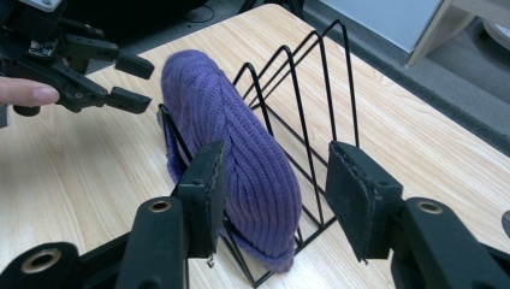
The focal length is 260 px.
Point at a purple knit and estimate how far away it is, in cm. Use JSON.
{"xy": [213, 117], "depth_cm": 16.0}
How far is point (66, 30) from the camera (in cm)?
26.6
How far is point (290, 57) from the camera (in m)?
0.185
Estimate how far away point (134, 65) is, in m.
0.303
